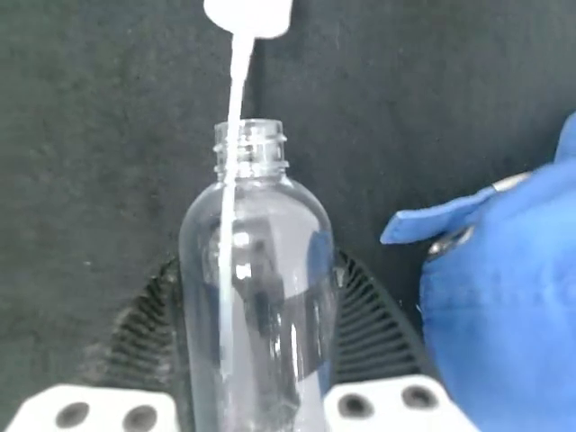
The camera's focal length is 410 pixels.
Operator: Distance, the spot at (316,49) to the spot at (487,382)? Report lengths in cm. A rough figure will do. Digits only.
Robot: 11
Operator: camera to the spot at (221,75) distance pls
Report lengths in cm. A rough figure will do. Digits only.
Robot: 12
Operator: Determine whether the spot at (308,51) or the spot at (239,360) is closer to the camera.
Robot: spot at (239,360)
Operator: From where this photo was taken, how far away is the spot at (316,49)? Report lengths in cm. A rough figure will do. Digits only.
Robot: 13
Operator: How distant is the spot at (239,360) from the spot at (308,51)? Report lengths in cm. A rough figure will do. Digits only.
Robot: 10
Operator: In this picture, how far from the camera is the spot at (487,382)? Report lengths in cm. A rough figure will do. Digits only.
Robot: 12
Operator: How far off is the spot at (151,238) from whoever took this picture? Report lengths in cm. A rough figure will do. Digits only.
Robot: 12
